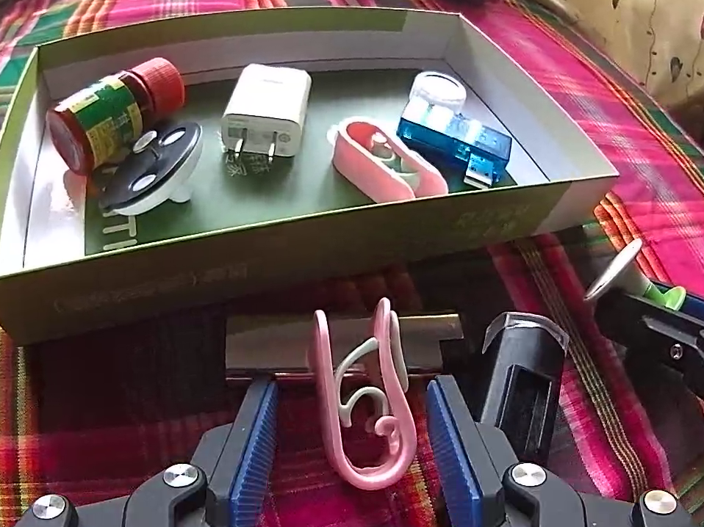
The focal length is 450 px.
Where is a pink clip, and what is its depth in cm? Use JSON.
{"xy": [393, 420], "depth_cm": 10.6}
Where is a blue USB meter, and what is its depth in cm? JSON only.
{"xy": [450, 139], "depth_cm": 19.1}
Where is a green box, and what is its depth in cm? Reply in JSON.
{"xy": [54, 268], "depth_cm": 9.7}
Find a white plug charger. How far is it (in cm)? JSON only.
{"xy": [262, 119], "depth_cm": 16.9}
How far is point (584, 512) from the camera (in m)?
0.07
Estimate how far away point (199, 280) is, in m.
0.12
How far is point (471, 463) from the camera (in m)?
0.08
